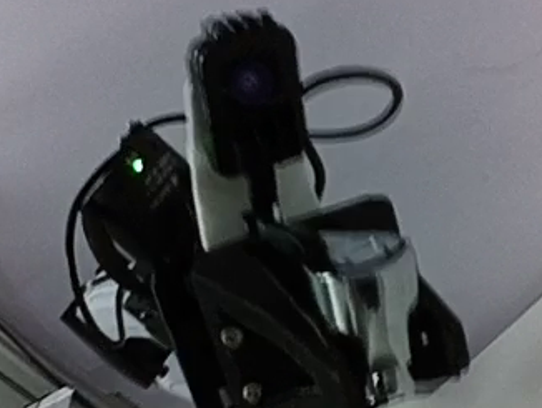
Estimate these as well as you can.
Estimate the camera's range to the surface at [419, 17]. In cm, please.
62 cm
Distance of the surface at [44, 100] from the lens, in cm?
63 cm
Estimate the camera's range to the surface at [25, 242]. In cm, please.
67 cm
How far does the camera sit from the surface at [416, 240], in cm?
70 cm
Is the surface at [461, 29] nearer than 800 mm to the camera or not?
yes
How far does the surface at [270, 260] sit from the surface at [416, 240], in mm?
542 mm
